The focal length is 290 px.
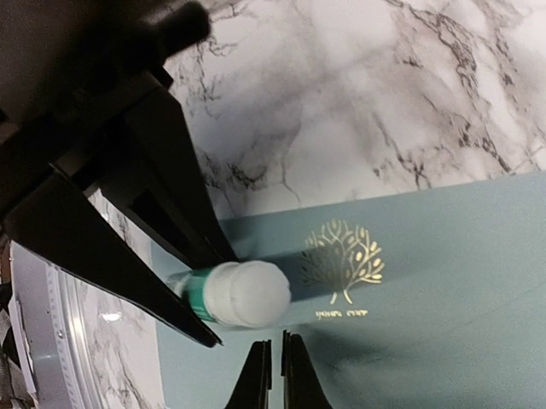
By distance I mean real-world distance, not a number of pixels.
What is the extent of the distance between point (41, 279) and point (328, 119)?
0.417 meters

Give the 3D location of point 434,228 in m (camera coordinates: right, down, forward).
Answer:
(0.054, 0.008, 0.083)

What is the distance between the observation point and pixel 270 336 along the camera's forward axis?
0.364ft

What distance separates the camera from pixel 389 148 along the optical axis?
3.72 inches

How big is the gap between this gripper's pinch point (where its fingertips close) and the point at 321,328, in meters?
0.021

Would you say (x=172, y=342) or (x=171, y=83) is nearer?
(x=171, y=83)

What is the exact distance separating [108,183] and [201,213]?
0.047m

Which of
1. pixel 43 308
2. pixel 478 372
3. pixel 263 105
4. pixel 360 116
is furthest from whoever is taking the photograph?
pixel 43 308

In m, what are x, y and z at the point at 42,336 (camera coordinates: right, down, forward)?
(-0.333, 0.200, 0.319)

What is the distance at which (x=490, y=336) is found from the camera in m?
0.067

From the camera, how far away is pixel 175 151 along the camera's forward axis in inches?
3.34

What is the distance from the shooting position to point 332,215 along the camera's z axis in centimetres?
10.3

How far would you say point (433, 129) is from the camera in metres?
0.086

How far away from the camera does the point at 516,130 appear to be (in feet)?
0.227

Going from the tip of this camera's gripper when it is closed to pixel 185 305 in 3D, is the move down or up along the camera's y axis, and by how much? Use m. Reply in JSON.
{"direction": "up", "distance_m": 0.018}

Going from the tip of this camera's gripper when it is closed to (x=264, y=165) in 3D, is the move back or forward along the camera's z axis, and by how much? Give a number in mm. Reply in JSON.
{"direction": "forward", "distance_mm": 29}

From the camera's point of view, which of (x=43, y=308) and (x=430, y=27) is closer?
(x=430, y=27)

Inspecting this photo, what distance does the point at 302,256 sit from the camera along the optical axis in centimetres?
10.8

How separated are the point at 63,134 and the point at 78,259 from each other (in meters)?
0.032

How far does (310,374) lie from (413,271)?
0.149ft

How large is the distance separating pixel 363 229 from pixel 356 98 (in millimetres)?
49

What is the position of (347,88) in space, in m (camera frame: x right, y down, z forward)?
(0.031, -0.044, 0.105)

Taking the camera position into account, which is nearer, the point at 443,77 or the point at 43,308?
the point at 443,77

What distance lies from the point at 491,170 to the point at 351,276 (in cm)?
5.9

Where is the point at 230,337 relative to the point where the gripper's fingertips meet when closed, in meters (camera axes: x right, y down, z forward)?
(-0.017, 0.009, 0.028)

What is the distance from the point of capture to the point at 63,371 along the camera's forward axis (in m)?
0.262

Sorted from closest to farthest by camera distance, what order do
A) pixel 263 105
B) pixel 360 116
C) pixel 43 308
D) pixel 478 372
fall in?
pixel 478 372, pixel 360 116, pixel 263 105, pixel 43 308
